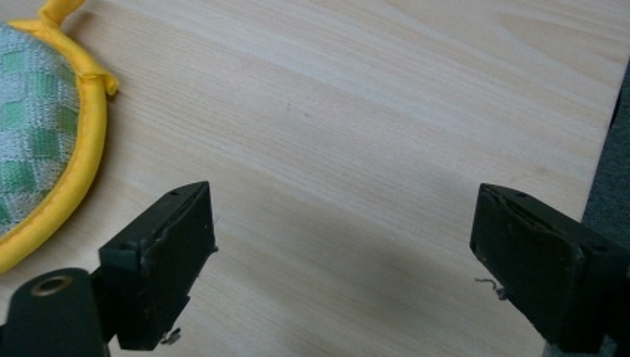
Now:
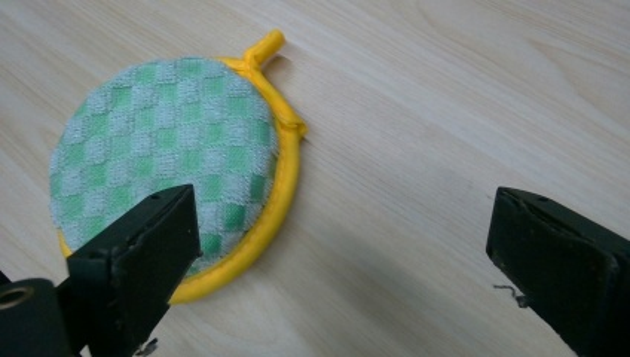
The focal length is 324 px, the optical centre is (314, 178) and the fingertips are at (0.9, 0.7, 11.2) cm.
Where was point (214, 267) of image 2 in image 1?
[10, 233]
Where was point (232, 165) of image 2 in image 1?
[9, 123]
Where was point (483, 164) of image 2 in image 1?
[300, 84]
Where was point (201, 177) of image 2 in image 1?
out of view
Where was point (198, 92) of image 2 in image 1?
out of view
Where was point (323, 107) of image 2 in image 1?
[138, 58]
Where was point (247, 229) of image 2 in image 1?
[44, 189]
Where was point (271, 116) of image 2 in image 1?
[62, 69]
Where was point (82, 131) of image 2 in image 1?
out of view
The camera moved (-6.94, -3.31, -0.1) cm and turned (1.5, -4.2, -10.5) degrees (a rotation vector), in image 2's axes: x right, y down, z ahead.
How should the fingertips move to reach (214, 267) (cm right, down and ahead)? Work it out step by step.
Match in image 1: (10, 233)
Lens distortion: small
With the camera's turn undone = (10, 233) rotated by (-1.5, 4.2, 10.5) degrees = (46, 187)
Shift in x = 46 - 214 = -168 px
Pixels from centre = 46 - 314 = -268 px
Depth = (focal length · move right - pixels from centre · move ahead) / shift = (324 · (-6.94) - (-268) · (-0.1)) / (-168) = (-2248.56 - 26.8) / (-168) = -2275.36 / (-168) = 13.5 cm
Right of the camera = (x - centre x) · depth / focal length = (214 - 314) · 13.5 / 324 = -4.2 cm
Down from the camera = (y - centre y) · depth / focal length = (267 - 178) · 13.5 / 324 = 3.7 cm
From the fingertips = (right, down, depth) - fingertips = (-4.2, 3.7, 13.5) - (0.9, 0.7, 11.2) = (-5.1, 3.0, 2.3) cm
If I closed now, would that point be between the fingertips? no
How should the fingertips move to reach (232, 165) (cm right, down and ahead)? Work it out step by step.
Match in image 1: (9, 123)
Lens distortion: small
With the camera's turn undone = (9, 123) rotated by (-1.5, 4.2, 10.5) degrees = (65, 86)
Shift in x = 65 - 232 = -167 px
Pixels from centre = 65 - 314 = -249 px
Depth = (focal length · move right - pixels from centre · move ahead) / shift = (324 · (-6.94) - (-249) · (-0.1)) / (-167) = (-2248.56 - 24.9) / (-167) = -2273.46 / (-167) = 13.6 cm
Right of the camera = (x - centre x) · depth / focal length = (232 - 314) · 13.6 / 324 = -3.4 cm
Down from the camera = (y - centre y) · depth / focal length = (165 - 178) · 13.6 / 324 = -0.5 cm
From the fingertips = (right, down, depth) - fingertips = (-3.4, -0.5, 13.6) - (0.9, 0.7, 11.2) = (-4.3, -1.2, 2.4) cm
If I closed now, would that point be between the fingertips? no
